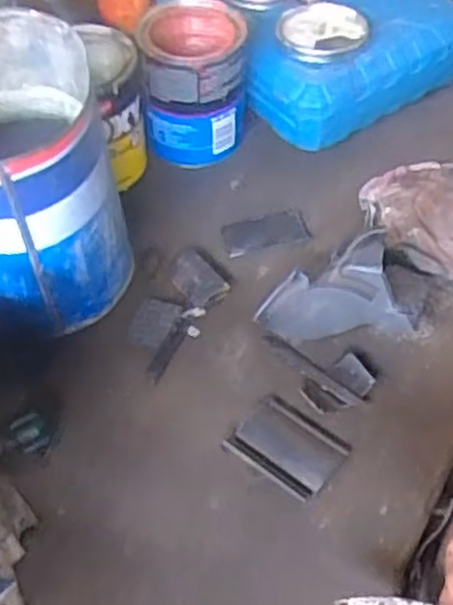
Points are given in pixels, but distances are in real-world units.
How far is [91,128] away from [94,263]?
124 millimetres

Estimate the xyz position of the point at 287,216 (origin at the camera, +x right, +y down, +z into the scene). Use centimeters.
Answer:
(5.8, -8.1, 72.5)

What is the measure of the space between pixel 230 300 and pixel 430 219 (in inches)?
7.80

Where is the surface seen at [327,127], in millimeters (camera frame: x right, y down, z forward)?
(97, -167, 742)

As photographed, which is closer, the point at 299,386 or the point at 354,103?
the point at 299,386

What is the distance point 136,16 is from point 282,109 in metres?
0.233

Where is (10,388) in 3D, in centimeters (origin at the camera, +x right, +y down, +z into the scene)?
(-18.1, 7.2, 61.6)

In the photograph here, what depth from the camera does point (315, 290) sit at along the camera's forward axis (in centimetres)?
61.4

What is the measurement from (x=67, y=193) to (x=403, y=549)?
351mm

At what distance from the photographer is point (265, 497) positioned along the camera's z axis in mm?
545

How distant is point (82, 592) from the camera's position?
509mm

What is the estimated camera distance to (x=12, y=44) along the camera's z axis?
23.80 inches

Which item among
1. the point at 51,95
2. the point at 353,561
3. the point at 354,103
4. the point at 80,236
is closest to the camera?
the point at 353,561

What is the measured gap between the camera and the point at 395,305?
0.592m

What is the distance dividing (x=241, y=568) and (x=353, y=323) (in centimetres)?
21.6

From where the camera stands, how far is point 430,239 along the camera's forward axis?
679 millimetres

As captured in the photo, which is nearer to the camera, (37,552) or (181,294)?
(37,552)

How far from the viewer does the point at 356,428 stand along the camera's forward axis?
57.7 centimetres

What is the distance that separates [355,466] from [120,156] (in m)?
0.362

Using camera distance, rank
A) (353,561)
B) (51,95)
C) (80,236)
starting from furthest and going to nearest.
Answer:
(51,95), (80,236), (353,561)

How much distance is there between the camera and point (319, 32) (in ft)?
2.541

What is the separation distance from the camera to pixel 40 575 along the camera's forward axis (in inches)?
20.14

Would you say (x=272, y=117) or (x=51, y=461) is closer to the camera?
(x=51, y=461)
